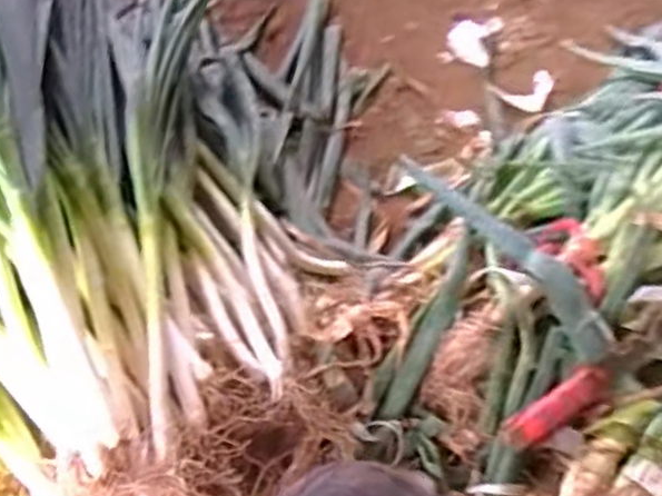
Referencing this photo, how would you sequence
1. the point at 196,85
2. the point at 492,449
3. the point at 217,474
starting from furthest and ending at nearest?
the point at 196,85 > the point at 492,449 > the point at 217,474

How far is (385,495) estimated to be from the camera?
38.2 cm

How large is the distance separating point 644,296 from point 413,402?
0.292 metres

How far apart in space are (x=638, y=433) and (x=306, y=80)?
733 mm

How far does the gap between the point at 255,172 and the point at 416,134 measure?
1.044 ft

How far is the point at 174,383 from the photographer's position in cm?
70.8

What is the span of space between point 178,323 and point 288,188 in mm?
332

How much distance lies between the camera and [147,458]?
2.234 feet

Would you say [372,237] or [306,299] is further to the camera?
[372,237]

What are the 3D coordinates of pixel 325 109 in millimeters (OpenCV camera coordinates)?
(-18, -220, 1164)

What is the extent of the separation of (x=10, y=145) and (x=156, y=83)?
23.4 cm

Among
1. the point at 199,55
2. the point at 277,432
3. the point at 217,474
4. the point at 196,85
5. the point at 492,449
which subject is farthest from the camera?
the point at 199,55

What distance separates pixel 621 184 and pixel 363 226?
33.5cm

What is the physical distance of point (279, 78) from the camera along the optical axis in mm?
1193

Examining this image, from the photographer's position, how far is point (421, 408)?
0.846 metres

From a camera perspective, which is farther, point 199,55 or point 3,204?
point 199,55

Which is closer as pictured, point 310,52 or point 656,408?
point 656,408

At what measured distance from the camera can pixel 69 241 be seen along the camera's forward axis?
0.775m

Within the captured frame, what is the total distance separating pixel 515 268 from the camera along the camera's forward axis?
0.890 metres

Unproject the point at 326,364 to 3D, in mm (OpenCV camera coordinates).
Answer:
(-8, 144, 816)

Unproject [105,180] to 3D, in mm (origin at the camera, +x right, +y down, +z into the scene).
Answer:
(-292, -86, 845)

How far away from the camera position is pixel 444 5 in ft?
4.457

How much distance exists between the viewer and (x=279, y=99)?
115.5 centimetres
